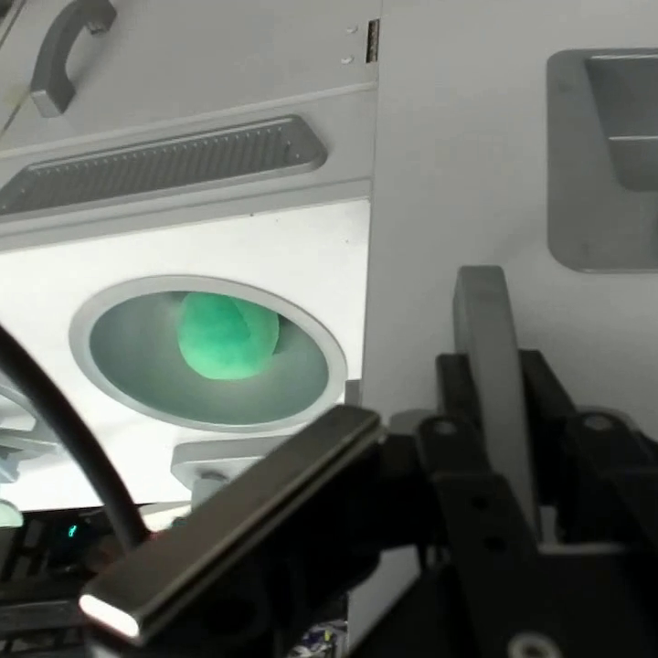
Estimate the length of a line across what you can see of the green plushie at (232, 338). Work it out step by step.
Actual size ≈ 6.1 cm
Opposite edges: (177, 331), (276, 345)
Size in the image = √((276 - 177)² + (345 - 331)²) = 100 px
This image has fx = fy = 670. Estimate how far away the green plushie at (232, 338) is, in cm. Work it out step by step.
Depth = focal length × actual size / size in the image = 670 × 6.1 / 100 = 40.9 cm
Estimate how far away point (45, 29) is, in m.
0.496
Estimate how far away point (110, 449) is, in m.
0.500
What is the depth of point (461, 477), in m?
0.105
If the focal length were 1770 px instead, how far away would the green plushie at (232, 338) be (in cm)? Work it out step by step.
Depth = focal length × actual size / size in the image = 1770 × 6.1 / 100 = 108.0 cm
